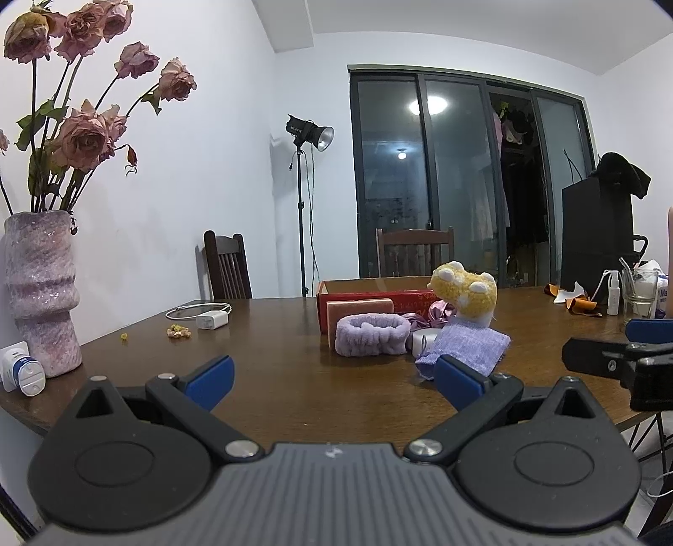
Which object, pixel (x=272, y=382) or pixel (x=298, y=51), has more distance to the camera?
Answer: Pixel (x=298, y=51).
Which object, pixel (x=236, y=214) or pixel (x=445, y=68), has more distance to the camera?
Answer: Pixel (x=445, y=68).
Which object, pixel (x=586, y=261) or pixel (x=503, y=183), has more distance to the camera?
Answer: Pixel (x=503, y=183).
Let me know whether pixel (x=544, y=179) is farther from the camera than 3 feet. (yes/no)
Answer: Yes.
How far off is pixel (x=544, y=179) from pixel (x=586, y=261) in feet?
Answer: About 6.7 feet.
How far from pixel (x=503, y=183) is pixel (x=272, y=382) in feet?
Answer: About 8.3 feet.
